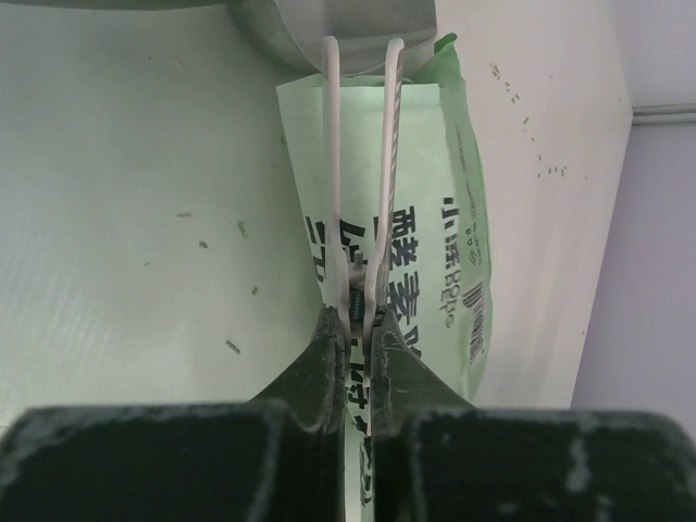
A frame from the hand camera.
Given point (486, 62) and point (607, 297), return the one farther from the camera.
point (607, 297)

Given point (324, 20) and point (522, 82), return the one farther from the camera.
point (522, 82)

Given point (139, 384) and point (16, 79), return the one farther from the camera.
point (139, 384)

What's the camera's distance to point (20, 183) (cm)? Number only.
15.9

Give an estimate of the distance between point (522, 82) and point (20, 183). Report lengths in cm. Number only.
42.8

